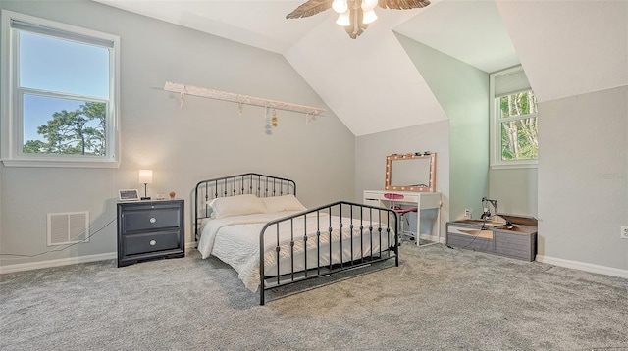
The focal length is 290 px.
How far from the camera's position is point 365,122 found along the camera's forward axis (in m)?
5.45

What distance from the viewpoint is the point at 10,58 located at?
3059 millimetres

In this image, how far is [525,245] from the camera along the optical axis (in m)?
3.47

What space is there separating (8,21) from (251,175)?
124 inches

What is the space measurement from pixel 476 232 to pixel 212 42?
15.3 ft

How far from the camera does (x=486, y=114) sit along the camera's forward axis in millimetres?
4941

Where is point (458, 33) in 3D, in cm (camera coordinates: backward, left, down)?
(-379, -189, -185)

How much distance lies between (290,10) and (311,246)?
2899 mm

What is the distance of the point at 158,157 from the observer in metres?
3.88

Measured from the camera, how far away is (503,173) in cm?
475

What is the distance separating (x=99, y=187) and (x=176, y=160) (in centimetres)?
92

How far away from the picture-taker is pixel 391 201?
4906mm

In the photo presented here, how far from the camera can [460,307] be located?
7.28ft

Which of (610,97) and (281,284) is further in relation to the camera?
(610,97)

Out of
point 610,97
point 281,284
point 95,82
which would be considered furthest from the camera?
point 95,82

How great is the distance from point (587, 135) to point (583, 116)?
22 centimetres

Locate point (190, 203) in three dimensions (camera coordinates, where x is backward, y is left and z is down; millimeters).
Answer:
(-4105, 1739, 395)

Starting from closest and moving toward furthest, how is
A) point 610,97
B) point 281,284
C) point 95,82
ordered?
point 281,284 → point 610,97 → point 95,82

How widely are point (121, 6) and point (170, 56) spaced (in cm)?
73

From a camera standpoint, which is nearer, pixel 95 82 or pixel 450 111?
pixel 95 82

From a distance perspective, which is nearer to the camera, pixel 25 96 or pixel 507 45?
pixel 25 96

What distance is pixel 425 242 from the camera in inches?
176

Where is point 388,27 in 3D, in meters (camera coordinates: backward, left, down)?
(-3.71, -0.94, -1.88)
